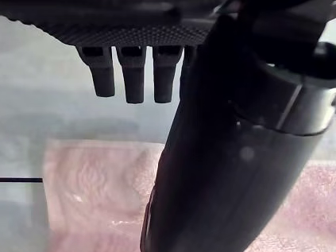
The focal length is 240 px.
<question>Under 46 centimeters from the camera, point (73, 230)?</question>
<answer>Yes</answer>
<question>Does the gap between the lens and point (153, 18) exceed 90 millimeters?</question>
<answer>No</answer>
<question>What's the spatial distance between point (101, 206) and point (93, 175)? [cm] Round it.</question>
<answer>3</answer>
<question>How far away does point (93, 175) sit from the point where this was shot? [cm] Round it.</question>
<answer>21</answer>
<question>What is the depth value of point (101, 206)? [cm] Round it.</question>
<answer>21</answer>
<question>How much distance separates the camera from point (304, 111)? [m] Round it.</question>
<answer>0.05</answer>
